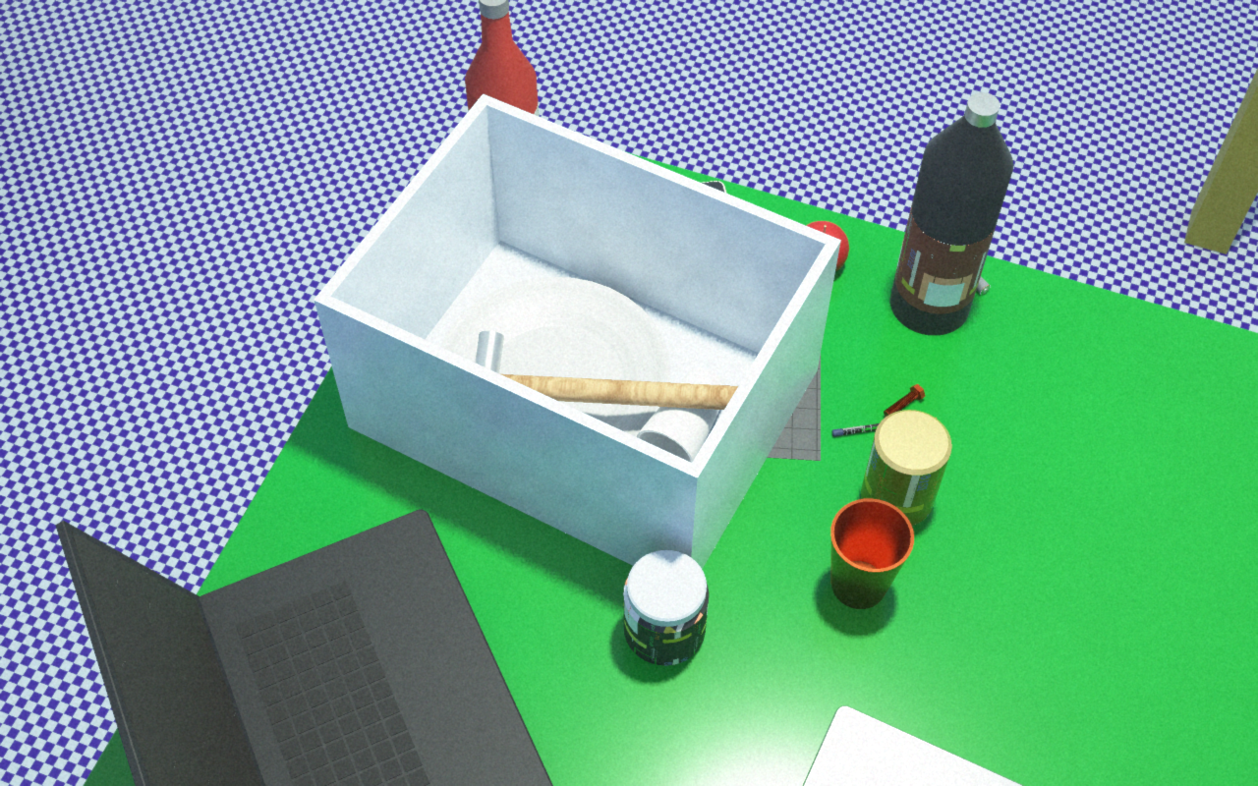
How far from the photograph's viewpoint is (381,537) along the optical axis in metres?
1.553

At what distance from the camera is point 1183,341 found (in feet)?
5.591

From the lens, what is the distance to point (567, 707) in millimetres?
1467

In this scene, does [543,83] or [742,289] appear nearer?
[742,289]

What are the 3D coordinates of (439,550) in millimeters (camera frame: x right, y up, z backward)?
(-186, -155, -1545)

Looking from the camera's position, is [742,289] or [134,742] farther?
[742,289]

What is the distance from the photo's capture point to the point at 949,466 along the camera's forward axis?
5.299 ft

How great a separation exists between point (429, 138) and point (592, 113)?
0.320 m

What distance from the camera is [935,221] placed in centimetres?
156.3

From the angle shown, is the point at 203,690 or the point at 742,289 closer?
the point at 203,690

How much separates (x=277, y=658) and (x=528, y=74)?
64.9 centimetres

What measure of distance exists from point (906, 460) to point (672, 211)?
341 mm

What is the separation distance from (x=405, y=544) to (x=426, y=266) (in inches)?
11.43

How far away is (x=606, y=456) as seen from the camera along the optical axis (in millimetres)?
1403

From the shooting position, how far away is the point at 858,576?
4.760 ft

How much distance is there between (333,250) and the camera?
2.883 metres

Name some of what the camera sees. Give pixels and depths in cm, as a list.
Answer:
- bottle (952, 221): 155.0 cm
- cup (868, 545): 152.8 cm

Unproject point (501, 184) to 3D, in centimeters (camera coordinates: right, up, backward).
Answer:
(-13.7, 22.5, -168.8)
